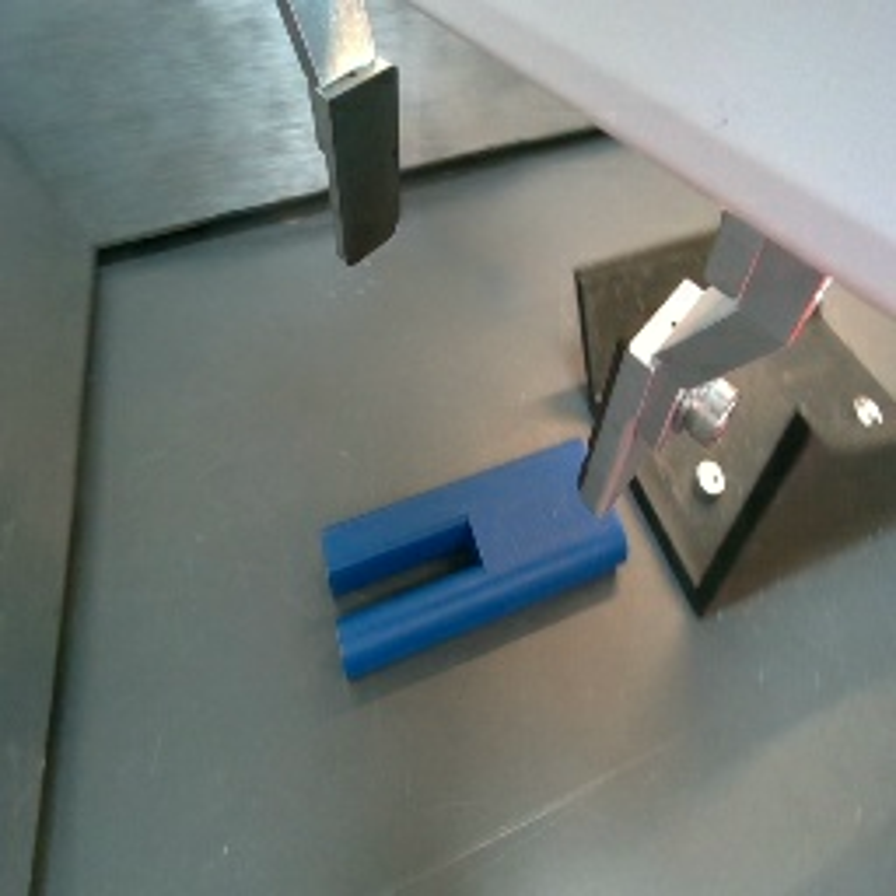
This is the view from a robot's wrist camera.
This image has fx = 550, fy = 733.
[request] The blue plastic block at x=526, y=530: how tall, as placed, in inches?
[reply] About 0.6 in
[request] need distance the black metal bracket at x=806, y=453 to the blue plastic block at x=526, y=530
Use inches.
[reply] About 3.3 in
